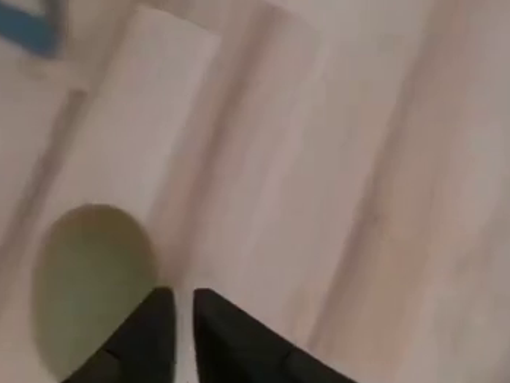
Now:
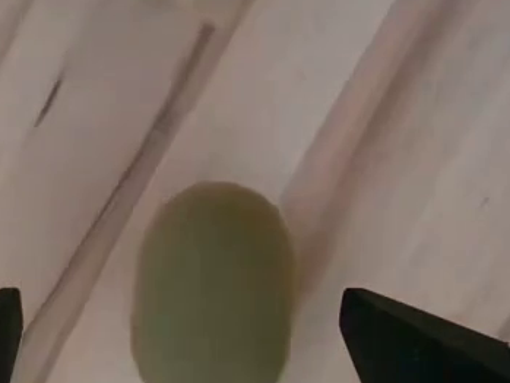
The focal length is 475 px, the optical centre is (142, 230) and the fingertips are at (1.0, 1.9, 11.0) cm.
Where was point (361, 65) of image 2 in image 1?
[193, 113]
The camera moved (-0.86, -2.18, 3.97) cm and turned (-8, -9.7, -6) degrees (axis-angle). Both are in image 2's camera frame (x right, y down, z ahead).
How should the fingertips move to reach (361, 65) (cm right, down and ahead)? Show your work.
Match in image 1: (193, 113)
Lens distortion: small
Corrected for the turn = (193, 113) rotated by (8, 9.7, 6) degrees = (298, 45)
Shift in x = 298 − 361 = -63 px
Pixels from centre = 298 − 142 = 156 px
Depth = (focal length × move right − pixels from centre × move ahead) ÷ shift = (475 × (-0.86) − 156 × 3.97) ÷ (-63) = (-408.5 − 619.32) ÷ (-63) = -1027.82 ÷ (-63) = 16.3 cm
Right of the camera = (x − centre x) × depth ÷ focal length = (361 − 142) × 16.3 ÷ 475 = 7.5 cm
Down from the camera = (y − centre y) × depth ÷ focal length = (65 − 230) × 16.3 ÷ 475 = -5.7 cm
Offset = (right, down, depth) − fingertips = (7.5, -5.7, 16.3) − (1.0, 1.9, 11.0) = (6.5, -7.6, 5.3) cm
Is that point where the fingertips would close? no
